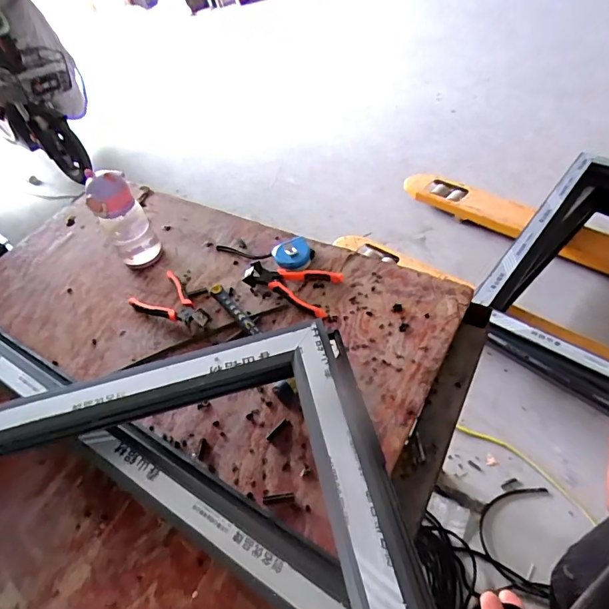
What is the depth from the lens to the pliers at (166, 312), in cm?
75.6
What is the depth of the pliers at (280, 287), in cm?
75.4
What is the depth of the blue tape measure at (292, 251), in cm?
79.6
